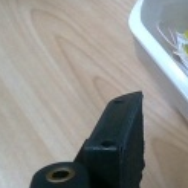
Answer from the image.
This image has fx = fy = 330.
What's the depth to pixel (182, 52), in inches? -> Approximately 7.0 in
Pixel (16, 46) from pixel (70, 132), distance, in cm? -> Approximately 8.5 cm
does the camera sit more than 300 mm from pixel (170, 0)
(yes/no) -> No
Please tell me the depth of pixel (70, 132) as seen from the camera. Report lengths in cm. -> Approximately 19.2 cm
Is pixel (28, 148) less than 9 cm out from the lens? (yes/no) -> No
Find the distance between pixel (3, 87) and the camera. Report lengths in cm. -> Approximately 22.3 cm
